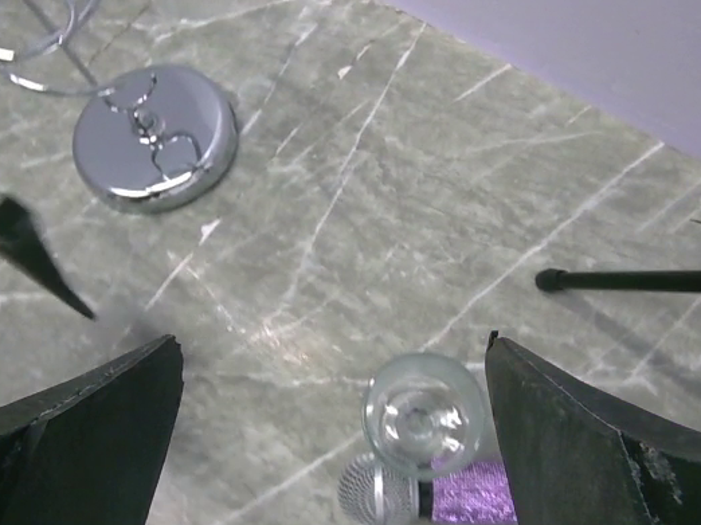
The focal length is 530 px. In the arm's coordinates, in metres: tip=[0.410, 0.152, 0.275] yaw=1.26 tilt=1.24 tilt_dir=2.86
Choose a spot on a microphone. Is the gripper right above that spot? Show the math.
Microphone: at (379, 498)
Spot straight below the gripper: (364, 412)
Error right in the picture ≈ 0.005 m
Error up in the picture ≈ -0.047 m
Picture right, in the arm's axes = (cos(yaw), sin(yaw)) = (cos(1.26), sin(1.26)) = (0.306, 0.952)
Picture up, in the arm's axes = (-sin(yaw), cos(yaw)) = (-0.952, 0.306)
Move = error right × picture right + error up × picture up = 0.005 × (0.306, 0.952) + (-0.047) × (-0.952, 0.306) = (0.046, -0.010) m
Target = tip + move = (0.410, 0.152) + (0.046, -0.010) = (0.456, 0.142) m
Length of the move = √(0.046² + (-0.010)²) = 0.047 m
Lined up (within 0.02 m)? 0.047 ≥ 0.02, so no
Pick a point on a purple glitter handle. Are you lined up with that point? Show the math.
Purple glitter handle: at (472, 496)
Spot straight below the gripper: (364, 412)
Error right in the picture ≈ 0.065 m
Error up in the picture ≈ -0.044 m
Picture right, in the arm's axes = (cos(yaw), sin(yaw)) = (cos(1.26), sin(1.26)) = (0.306, 0.952)
Picture up, in the arm's axes = (-sin(yaw), cos(yaw)) = (-0.952, 0.306)
Move = error right × picture right + error up × picture up = 0.065 × (0.306, 0.952) + (-0.044) × (-0.952, 0.306) = (0.062, 0.048) m
Target = tip + move = (0.410, 0.152) + (0.062, 0.048) = (0.472, 0.200) m
Length of the move = √(0.062² + 0.048²) = 0.078 m
Lined up (within 0.02 m)? 0.078 ≥ 0.02, so no
